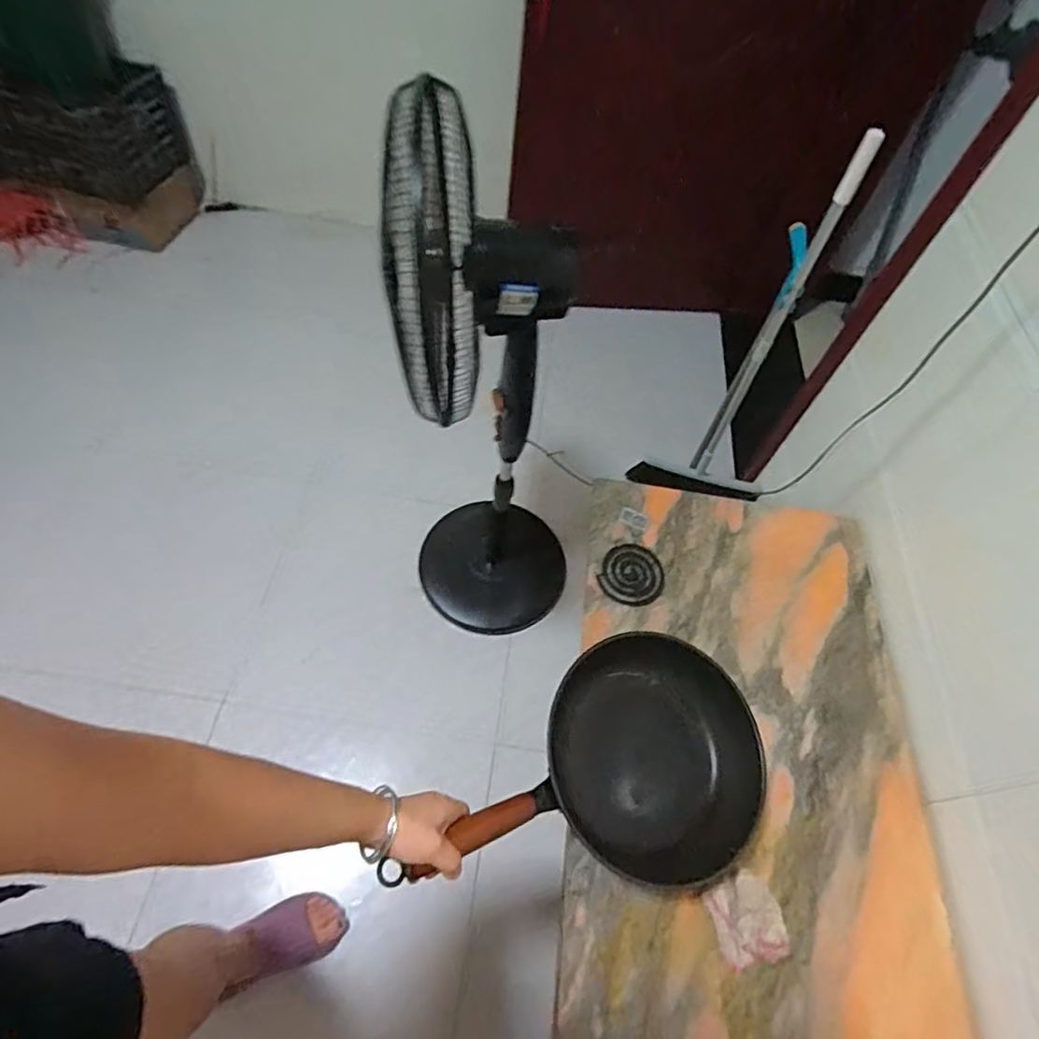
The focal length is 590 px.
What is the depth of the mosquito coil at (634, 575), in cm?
98.9
